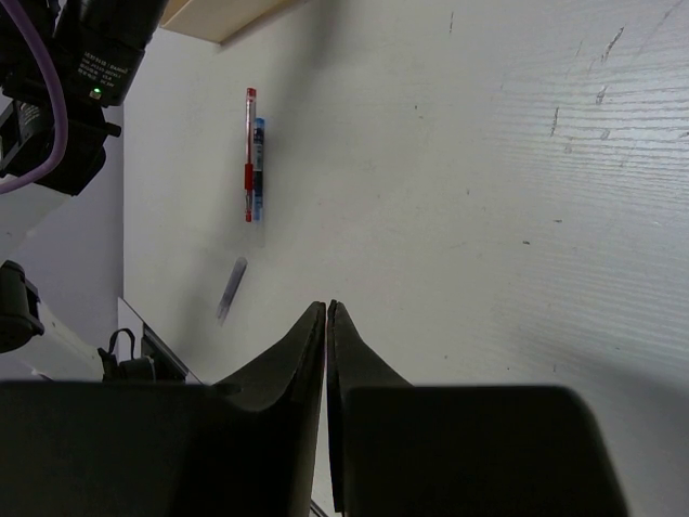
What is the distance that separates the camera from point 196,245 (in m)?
0.629

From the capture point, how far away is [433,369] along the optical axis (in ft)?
1.002

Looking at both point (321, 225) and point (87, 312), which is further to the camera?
point (87, 312)

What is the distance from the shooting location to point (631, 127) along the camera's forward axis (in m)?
0.208

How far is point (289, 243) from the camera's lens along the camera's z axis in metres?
0.440

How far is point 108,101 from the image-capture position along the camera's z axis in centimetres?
33.1

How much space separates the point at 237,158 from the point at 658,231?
0.438m

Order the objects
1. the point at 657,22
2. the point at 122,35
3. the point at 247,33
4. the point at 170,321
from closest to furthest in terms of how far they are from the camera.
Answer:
the point at 657,22
the point at 122,35
the point at 247,33
the point at 170,321

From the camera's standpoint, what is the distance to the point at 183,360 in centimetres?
69.3

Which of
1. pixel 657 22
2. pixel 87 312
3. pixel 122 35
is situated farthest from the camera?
pixel 87 312

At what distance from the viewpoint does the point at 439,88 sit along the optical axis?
0.962 ft

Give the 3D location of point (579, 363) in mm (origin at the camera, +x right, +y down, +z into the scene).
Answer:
(129, 58, 230)

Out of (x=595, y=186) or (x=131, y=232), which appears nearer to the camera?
(x=595, y=186)

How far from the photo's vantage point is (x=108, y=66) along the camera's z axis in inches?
12.29

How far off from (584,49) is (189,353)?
0.639 metres

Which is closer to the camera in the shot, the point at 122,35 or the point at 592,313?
the point at 592,313

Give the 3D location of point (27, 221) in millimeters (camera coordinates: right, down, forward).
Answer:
(-286, -33, 379)

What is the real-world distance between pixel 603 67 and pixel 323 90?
23.8 cm

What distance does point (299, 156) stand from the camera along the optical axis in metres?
0.422

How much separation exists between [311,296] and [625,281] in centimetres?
26.9

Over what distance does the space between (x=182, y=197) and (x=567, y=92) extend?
57.2 cm

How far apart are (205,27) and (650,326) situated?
0.521m

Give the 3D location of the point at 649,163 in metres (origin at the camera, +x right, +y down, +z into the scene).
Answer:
(0.147, -0.046, 0.202)
